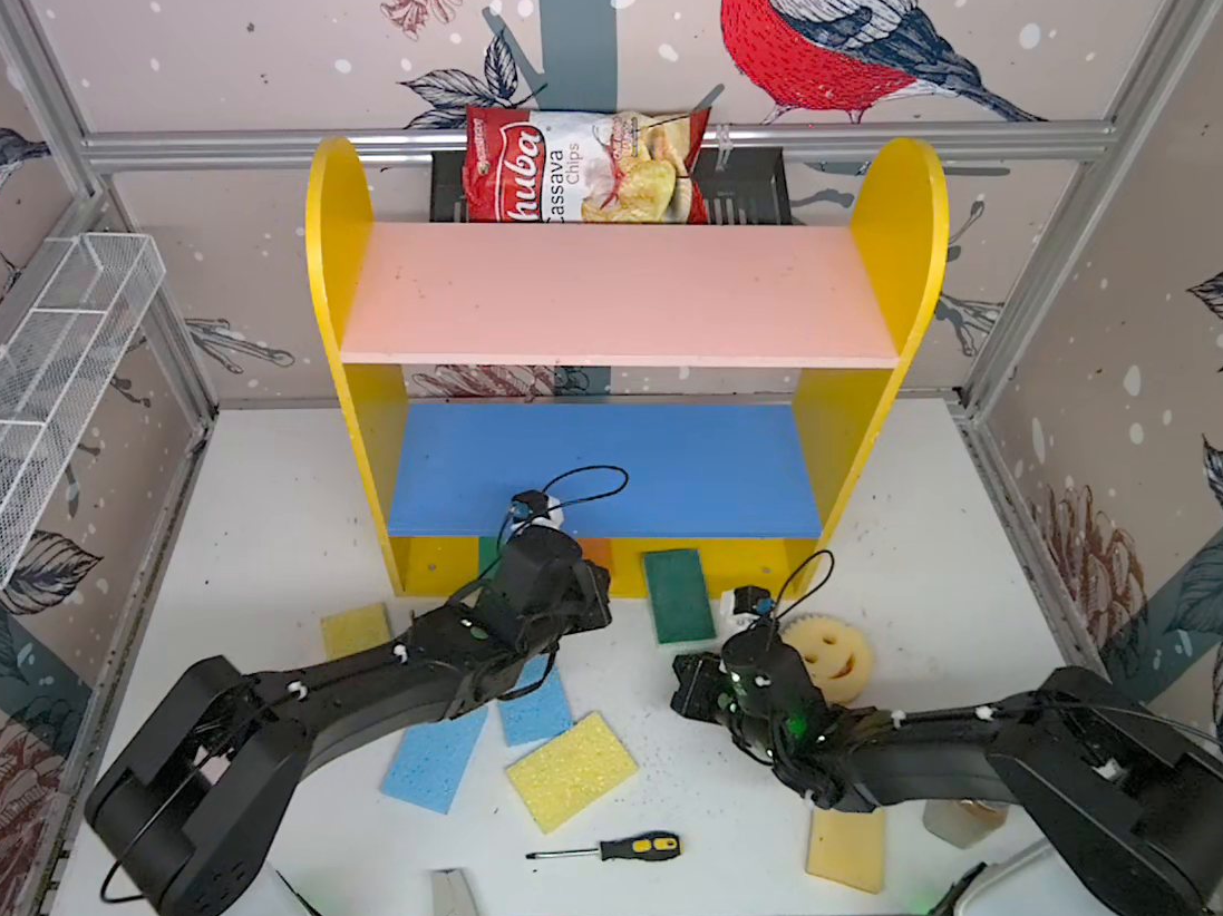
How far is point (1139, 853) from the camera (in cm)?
44.1
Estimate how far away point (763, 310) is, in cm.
76.0
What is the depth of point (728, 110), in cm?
92.7
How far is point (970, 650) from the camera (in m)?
0.973
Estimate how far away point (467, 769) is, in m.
0.881
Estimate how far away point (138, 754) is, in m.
0.471
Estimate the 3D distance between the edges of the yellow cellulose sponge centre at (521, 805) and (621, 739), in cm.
12.6
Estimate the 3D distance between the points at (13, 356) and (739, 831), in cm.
86.8
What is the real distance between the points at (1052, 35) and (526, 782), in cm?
98.3
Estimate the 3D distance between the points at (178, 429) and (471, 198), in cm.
64.8
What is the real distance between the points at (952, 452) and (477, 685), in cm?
87.1
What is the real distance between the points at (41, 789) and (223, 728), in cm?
55.8
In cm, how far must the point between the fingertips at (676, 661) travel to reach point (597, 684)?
9.6
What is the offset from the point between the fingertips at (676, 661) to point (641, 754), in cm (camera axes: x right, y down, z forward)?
-4.4, 9.3, -4.1
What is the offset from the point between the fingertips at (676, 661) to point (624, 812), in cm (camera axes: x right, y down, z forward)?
-6.6, 14.1, -7.7
